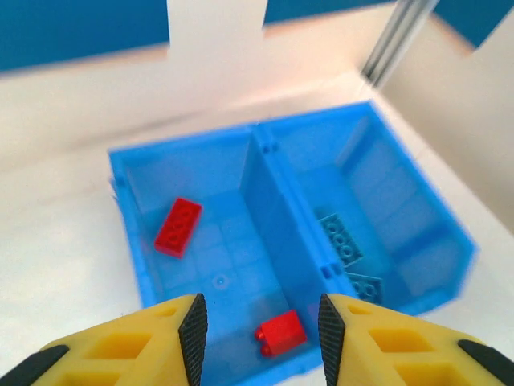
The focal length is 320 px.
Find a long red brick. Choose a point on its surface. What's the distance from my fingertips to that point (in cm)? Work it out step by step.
Where the fingertips would meet: at (262, 310), depth ≈ 9.4 cm
Long red brick: at (177, 227), depth ≈ 35.9 cm
Forward = object depth - fingertip depth = 35.9 - 9.4 = 26.5 cm
Right of the fingertips ≈ -9.2 cm
Down from the fingertips ≈ 0.5 cm
Total distance = sqrt(forward^2 + right^2 + down^2) = sqrt(26.5^2 + (-9.2)^2 + 0.5^2) = 28.1 cm
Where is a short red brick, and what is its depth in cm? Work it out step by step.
Position in the image: (280, 334)
Edges: (273, 318), (286, 352)
Size in pixels = sqrt((286 - 273)^2 + (352 - 318)^2) = 36 px
Real size ≈ 3.4 cm
Depth = focal length * real size / size in pixels = 320 * 3.4 / 36 = 30.2 cm
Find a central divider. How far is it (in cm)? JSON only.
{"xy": [258, 181], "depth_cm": 34.8}
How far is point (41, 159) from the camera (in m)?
0.396
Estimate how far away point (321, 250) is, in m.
0.277
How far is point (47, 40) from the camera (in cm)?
29.1
